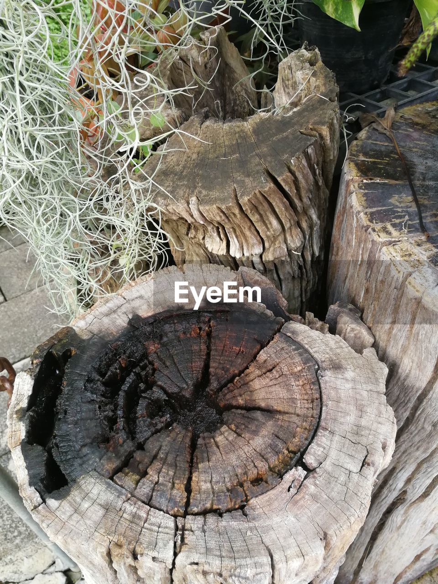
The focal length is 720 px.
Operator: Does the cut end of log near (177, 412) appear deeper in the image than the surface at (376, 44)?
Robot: no
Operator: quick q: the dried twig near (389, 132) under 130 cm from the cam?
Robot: yes
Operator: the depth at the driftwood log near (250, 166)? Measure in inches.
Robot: approx. 25.8 in
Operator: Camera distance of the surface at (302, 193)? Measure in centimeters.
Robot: approx. 66.8 cm
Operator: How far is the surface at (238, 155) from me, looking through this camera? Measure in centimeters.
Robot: approx. 66.9 cm
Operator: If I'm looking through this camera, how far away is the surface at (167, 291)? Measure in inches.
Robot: approx. 26.1 in
